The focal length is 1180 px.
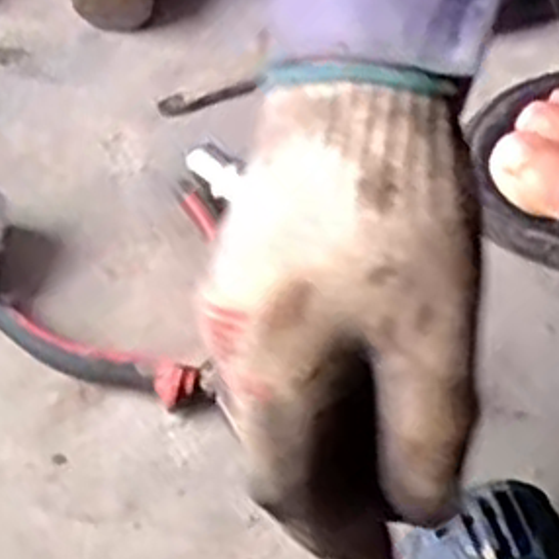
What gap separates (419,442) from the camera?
32.9 centimetres

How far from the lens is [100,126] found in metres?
0.58

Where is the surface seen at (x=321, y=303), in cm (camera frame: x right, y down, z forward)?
(1.1, 0.7, 32.5)

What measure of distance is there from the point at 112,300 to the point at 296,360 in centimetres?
22.8

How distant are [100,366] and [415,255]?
8.42 inches

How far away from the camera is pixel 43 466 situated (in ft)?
1.62

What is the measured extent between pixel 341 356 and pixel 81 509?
202 millimetres

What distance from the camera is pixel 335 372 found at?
32.9 centimetres

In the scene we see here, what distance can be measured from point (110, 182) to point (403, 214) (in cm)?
26.3

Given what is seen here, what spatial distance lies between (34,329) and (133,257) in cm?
6.5

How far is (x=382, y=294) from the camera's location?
1.064ft

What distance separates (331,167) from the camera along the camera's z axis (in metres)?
0.33

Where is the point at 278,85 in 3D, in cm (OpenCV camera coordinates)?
(-0.1, -5.7, 35.6)

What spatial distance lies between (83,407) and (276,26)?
0.685ft

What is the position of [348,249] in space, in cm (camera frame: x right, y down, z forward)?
(1.9, -0.8, 32.6)

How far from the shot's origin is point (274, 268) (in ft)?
1.10

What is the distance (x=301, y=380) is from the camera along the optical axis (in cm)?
32.8

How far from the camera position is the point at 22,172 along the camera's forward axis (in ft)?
1.87
